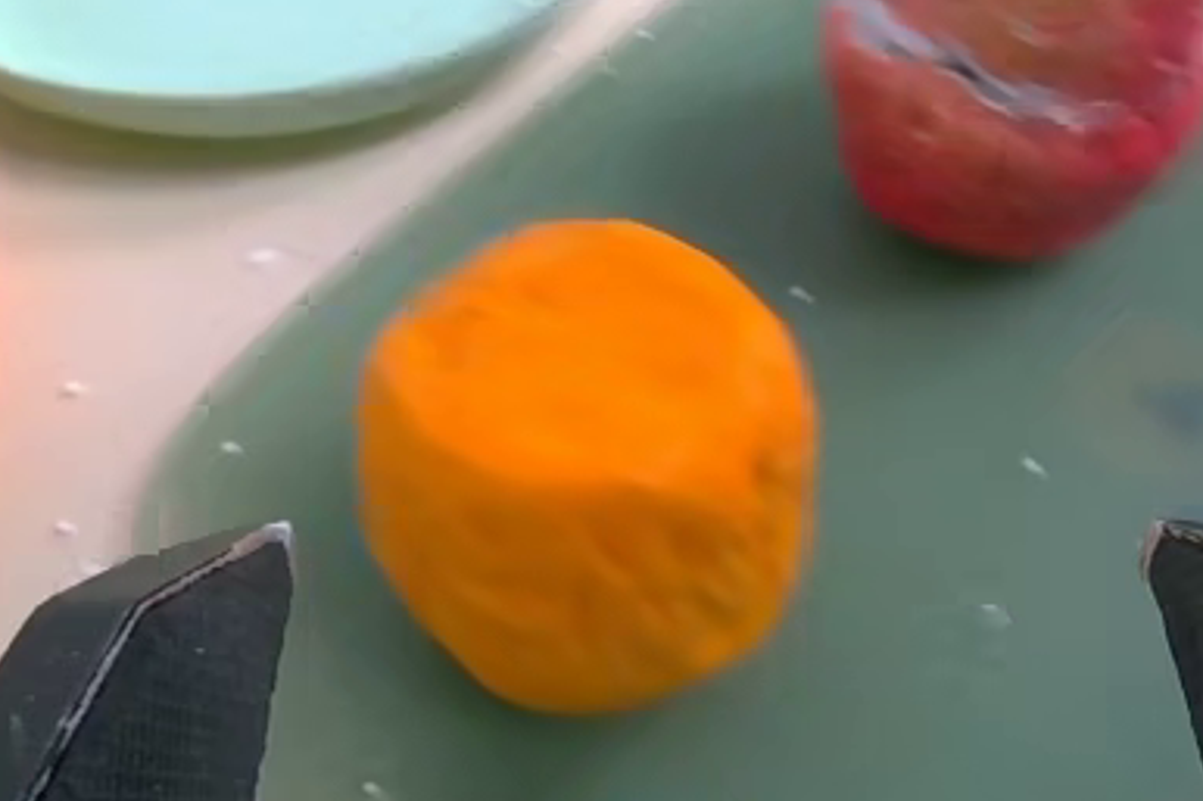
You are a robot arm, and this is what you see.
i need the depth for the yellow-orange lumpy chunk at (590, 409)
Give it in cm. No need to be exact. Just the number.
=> 16
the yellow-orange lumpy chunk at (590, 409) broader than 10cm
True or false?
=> False
